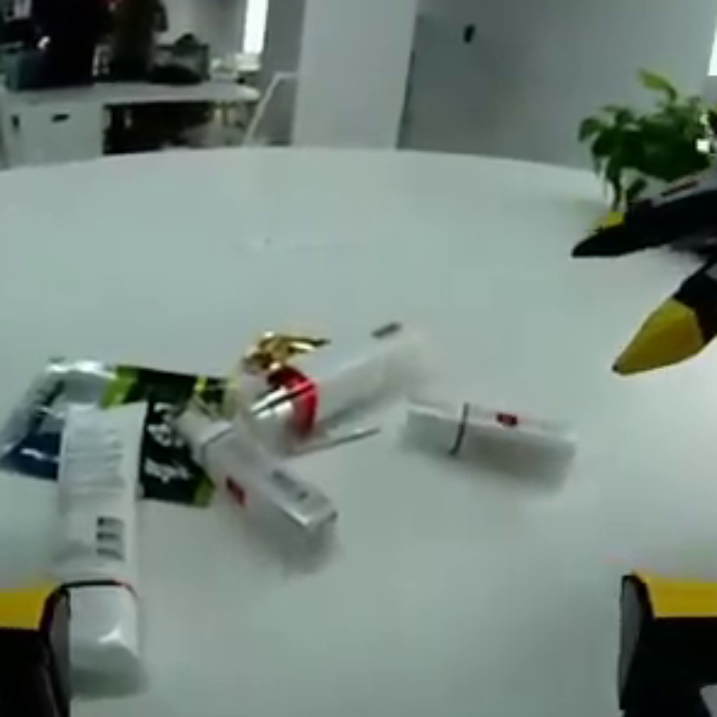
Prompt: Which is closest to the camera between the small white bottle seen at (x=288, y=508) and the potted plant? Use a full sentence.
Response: The small white bottle seen at (x=288, y=508) and the potted plant differ in depth, and the closer of them is the small white bottle.

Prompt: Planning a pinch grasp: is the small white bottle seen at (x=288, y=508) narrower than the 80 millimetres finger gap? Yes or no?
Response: Yes.

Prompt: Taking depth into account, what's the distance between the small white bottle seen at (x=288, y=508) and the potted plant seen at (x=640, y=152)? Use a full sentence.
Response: The real-world distance between the small white bottle seen at (x=288, y=508) and the potted plant seen at (x=640, y=152) is approximately 1015 millimetres.

